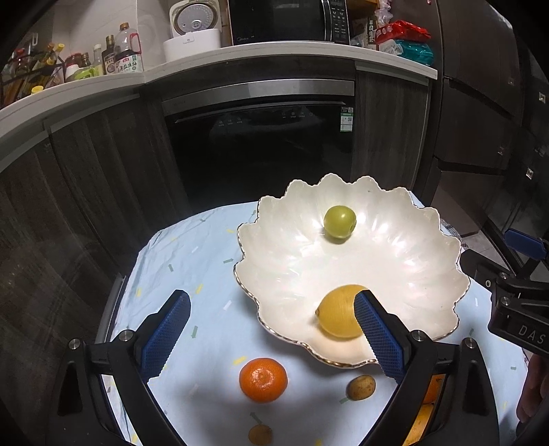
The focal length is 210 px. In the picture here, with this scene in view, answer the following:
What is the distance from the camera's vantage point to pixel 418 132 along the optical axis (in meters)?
0.601

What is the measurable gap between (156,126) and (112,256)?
1.386ft

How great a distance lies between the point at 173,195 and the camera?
67.4cm

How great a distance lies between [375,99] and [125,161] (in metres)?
0.751

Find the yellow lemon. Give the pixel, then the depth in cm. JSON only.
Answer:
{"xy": [338, 312], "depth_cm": 17.7}

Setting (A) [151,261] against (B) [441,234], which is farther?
(A) [151,261]

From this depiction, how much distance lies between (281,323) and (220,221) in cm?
23.2

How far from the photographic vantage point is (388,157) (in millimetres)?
675

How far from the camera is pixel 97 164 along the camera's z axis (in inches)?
11.64

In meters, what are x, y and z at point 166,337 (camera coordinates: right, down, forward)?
(-0.047, 0.046, 0.076)

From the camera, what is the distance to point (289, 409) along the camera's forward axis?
0.151 m

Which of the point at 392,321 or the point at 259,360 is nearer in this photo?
the point at 392,321

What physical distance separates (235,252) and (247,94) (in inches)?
18.48

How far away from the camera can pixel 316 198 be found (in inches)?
12.80

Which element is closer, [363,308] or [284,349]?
[363,308]

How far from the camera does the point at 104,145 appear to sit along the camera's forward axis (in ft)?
1.019

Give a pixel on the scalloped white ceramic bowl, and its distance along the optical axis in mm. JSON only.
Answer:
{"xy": [405, 261], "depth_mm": 260}

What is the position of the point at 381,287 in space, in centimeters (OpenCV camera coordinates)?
(14.1, 7.1, 23.9)

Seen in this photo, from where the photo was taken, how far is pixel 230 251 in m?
0.313
